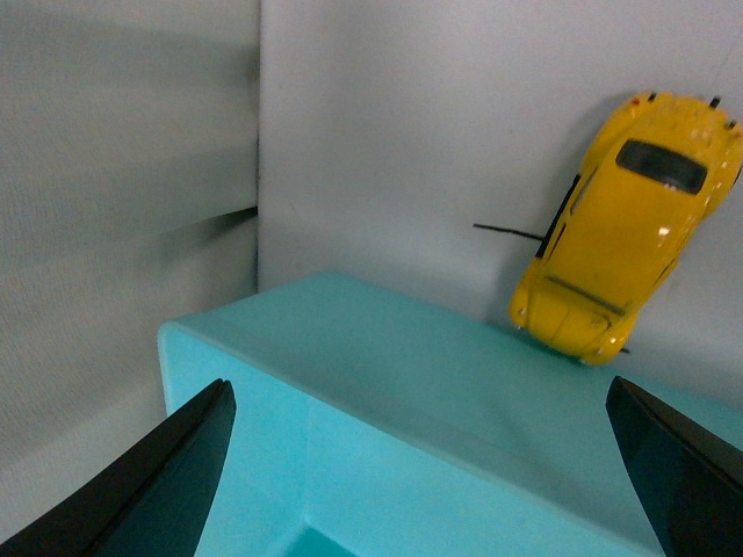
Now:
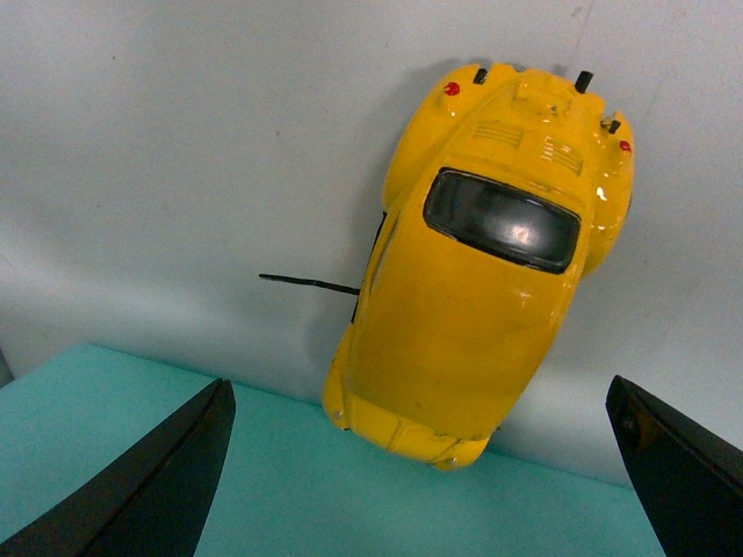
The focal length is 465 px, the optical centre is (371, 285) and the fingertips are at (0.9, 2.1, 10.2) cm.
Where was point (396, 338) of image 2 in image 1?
[592, 231]
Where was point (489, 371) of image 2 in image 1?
[643, 250]
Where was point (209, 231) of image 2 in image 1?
[445, 192]
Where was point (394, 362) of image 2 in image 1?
[587, 247]
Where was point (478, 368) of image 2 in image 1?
[637, 248]
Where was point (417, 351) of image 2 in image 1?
[604, 238]
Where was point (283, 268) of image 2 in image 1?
[491, 221]
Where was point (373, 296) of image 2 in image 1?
[575, 209]
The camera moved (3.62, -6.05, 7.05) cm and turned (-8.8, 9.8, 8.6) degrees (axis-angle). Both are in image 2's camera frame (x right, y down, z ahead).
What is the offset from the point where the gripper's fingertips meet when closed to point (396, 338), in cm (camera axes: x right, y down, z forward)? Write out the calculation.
In image 1: (592, 231)
Lens distortion: small
Corrected for the turn = (592, 231) rotated by (8.8, -9.8, -8.6) degrees = (492, 136)
Shift in y = 136 - 338 = -202 px
Pixels from centre = 136 - 285 = -149 px
Depth = (focal length * move down - pixels from centre * move ahead) / shift = (465 * (-6.05) - (-149) * 7.05) / (-202) = (-2813.25 - (-1050.45)) / (-202) = -1762.8 / (-202) = 8.7 cm
Right of the camera = (x - centre x) * depth / focal length = (396 - 371) * 8.7 / 465 = 0.5 cm
Down from the camera = (y - centre y) * depth / focal length = (338 - 285) * 8.7 / 465 = 1.0 cm
Offset = (right, down, depth) - fingertips = (0.5, 1.0, 8.7) - (0.9, 2.1, 10.2) = (-0.4, -1.1, -1.5) cm
Is that point where the fingertips would close? maybe
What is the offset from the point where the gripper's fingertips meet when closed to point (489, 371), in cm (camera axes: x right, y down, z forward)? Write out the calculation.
In image 1: (643, 250)
Lens distortion: small
Corrected for the turn = (643, 250) rotated by (8.8, -9.8, -8.6) degrees = (538, 150)
Shift in y = 150 - 371 = -221 px
Pixels from centre = 150 - 285 = -135 px
Depth = (focal length * move down - pixels from centre * move ahead) / shift = (465 * (-6.05) - (-135) * 7.05) / (-221) = (-2813.25 - (-951.75)) / (-221) = -1861.5 / (-221) = 8.4 cm
Right of the camera = (x - centre x) * depth / focal length = (489 - 371) * 8.4 / 465 = 2.1 cm
Down from the camera = (y - centre y) * depth / focal length = (371 - 285) * 8.4 / 465 = 1.6 cm
Offset = (right, down, depth) - fingertips = (2.1, 1.6, 8.4) - (0.9, 2.1, 10.2) = (1.2, -0.5, -1.8) cm
Is that point where the fingertips would close? maybe
